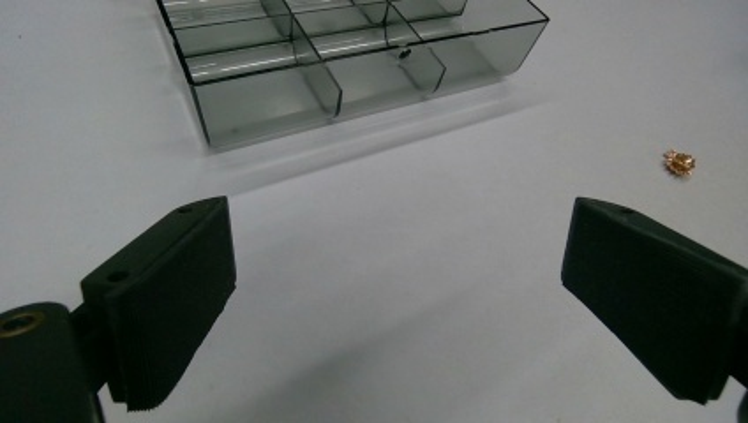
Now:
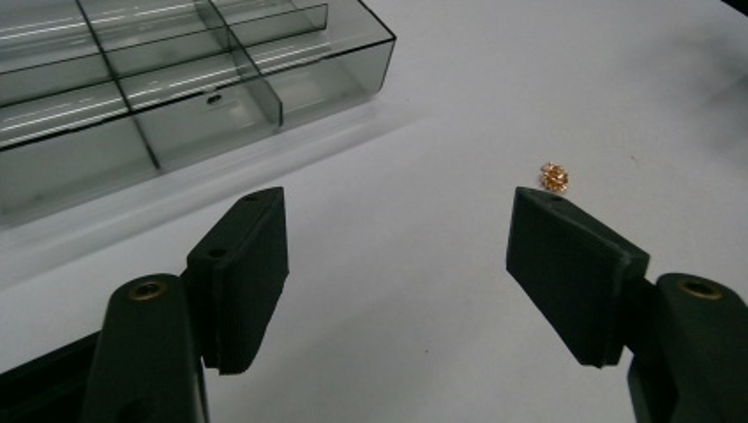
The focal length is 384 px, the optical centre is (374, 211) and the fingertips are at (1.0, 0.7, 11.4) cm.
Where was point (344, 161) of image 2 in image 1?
[484, 130]
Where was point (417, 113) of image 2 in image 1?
[544, 96]
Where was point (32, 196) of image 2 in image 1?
[231, 128]
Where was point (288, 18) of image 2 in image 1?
[425, 2]
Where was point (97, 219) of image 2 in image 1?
[281, 155]
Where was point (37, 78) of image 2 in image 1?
[224, 34]
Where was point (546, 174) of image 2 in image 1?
[670, 160]
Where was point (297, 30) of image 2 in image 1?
[433, 14]
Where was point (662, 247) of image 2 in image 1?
out of view
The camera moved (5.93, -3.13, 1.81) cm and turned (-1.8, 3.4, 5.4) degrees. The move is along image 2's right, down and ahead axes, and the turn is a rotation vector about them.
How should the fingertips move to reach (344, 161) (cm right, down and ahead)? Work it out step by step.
Match in image 1: (484, 130)
Lens distortion: small
With the camera's turn undone = (484, 130) rotated by (1.8, -3.4, -5.4) degrees = (452, 110)
Parallax in x = 452 - 344 = 108 px
Pixels from centre = 452 - 374 = 78 px
Depth = (focal length × move right - pixels from centre × move ahead) / parallax = (384 × 5.93 - 78 × 1.81) / 108 = (2277.12 - 141.18) / 108 = 2135.94 / 108 = 19.8 cm
Right of the camera = (x - centre x) × depth / focal length = (344 - 374) × 19.8 / 384 = -1.5 cm
Down from the camera = (y - centre y) × depth / focal length = (161 - 211) × 19.8 / 384 = -2.6 cm
From the fingertips = (right, down, depth) - fingertips = (-1.5, -2.6, 19.8) - (1.0, 0.7, 11.4) = (-2.5, -3.3, 8.4) cm
Would the fingertips close on that exact spot? no
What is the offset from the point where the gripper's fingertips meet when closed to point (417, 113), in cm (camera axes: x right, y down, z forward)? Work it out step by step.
Match in image 1: (544, 96)
Lens distortion: small
With the camera's turn undone = (544, 96) rotated by (1.8, -3.4, -5.4) degrees = (507, 71)
Parallax in x = 507 - 417 = 90 px
Pixels from centre = 507 - 374 = 133 px
Depth = (focal length × move right - pixels from centre × move ahead) / parallax = (384 × 5.93 - 133 × 1.81) / 90 = (2277.12 - 240.73) / 90 = 2036.39 / 90 = 22.6 cm
Right of the camera = (x - centre x) × depth / focal length = (417 - 374) × 22.6 / 384 = 2.5 cm
Down from the camera = (y - centre y) × depth / focal length = (113 - 211) × 22.6 / 384 = -5.8 cm
From the fingertips = (right, down, depth) - fingertips = (2.5, -5.8, 22.6) - (1.0, 0.7, 11.4) = (1.5, -6.5, 11.2) cm
Would the fingertips close on that exact spot? no
